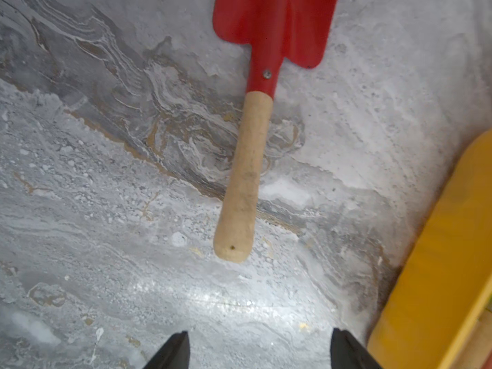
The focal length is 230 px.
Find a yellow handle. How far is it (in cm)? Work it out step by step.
Pixel: (235, 229)
Opposite edges: (229, 260), (265, 94)
Size in the image = √((265 - 229)² + (260 - 94)²) = 170 px
Real size ≈ 8.8 cm
Distance from the camera = focal length · real size / size in the image = 230 · 8.8 / 170 = 11.9 cm
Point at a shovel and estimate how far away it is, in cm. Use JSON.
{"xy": [285, 27], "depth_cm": 13.3}
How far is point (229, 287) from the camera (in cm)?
17.1
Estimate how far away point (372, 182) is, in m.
0.171
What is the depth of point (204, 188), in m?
0.153
